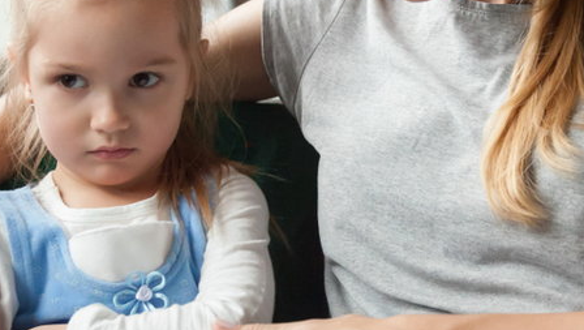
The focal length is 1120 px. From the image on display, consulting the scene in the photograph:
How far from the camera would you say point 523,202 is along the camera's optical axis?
100 cm

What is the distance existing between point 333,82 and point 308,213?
8.0 inches

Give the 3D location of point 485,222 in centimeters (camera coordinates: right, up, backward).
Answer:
(18, -5, -105)

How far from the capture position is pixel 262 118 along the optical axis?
4.46 feet

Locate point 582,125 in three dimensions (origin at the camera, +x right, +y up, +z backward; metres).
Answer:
(0.27, 0.04, -1.02)

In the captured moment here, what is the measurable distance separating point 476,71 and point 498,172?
0.13m

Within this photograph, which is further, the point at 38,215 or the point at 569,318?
the point at 38,215

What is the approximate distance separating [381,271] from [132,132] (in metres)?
0.29

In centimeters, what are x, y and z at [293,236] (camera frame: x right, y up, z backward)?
(0, -8, -134)

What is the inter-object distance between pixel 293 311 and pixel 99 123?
411mm

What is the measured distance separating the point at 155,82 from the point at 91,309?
8.6 inches

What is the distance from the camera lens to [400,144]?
112 centimetres

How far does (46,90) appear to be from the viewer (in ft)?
3.44

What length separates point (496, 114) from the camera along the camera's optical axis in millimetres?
1054

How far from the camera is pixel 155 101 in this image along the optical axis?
106 cm

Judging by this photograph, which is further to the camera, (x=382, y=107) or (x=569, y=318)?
(x=382, y=107)

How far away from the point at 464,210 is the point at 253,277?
0.68 ft

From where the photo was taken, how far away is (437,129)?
1101 mm

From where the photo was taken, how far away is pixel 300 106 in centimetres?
127

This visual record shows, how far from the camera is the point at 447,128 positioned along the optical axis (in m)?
1.10
